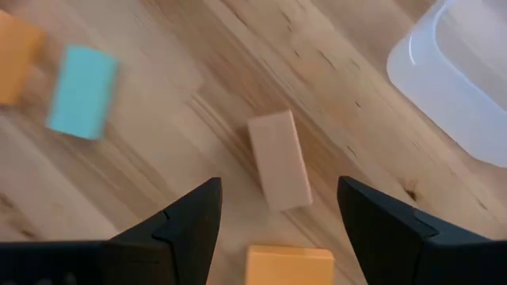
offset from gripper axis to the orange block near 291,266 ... Right: 0.013 meters, down: 0.093 meters.
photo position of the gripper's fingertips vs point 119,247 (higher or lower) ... Higher.
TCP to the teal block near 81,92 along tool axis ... 0.084 meters.
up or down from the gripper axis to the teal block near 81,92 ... Up.
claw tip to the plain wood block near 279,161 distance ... 0.062 meters.
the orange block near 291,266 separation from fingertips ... 0.104 meters.
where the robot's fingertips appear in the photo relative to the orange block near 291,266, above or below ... Above.
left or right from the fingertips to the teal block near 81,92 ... Left.
